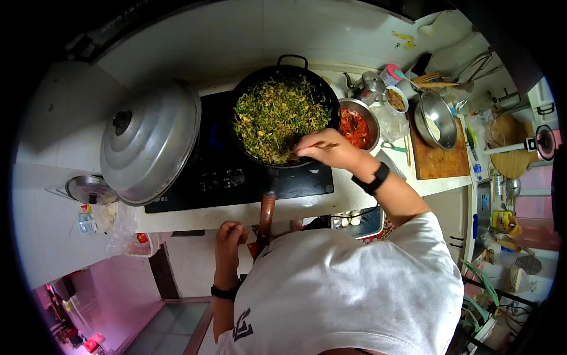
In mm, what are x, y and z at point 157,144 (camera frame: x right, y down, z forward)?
(-282, -97, 305)

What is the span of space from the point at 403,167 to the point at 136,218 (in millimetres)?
1150

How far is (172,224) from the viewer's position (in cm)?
59.0

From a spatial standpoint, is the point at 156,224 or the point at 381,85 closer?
the point at 381,85

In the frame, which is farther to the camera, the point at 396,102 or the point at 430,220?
the point at 396,102

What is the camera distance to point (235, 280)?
389 mm

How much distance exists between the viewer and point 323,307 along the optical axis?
18.0 cm

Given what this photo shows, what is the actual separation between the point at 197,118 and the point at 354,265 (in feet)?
1.444

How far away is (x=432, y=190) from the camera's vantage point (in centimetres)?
68.8

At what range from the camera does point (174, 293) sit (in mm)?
1256

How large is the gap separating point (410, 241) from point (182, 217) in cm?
69.2

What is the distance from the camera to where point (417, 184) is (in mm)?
680

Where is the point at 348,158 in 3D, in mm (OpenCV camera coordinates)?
(116, -63, 344)

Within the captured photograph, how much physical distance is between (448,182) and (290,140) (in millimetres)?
889

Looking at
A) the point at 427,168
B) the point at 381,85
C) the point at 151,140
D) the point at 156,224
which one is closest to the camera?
the point at 151,140

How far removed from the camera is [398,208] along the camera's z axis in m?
0.325

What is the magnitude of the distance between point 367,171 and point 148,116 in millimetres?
499

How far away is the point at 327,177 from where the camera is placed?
63.2 centimetres

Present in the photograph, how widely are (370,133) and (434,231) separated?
1.567ft

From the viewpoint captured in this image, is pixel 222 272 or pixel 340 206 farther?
pixel 340 206

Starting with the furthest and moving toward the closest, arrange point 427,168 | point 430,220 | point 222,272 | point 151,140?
point 427,168 > point 222,272 > point 151,140 > point 430,220

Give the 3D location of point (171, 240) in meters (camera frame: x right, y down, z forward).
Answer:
(-1.091, 0.465, 1.376)

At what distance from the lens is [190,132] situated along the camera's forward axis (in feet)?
1.216
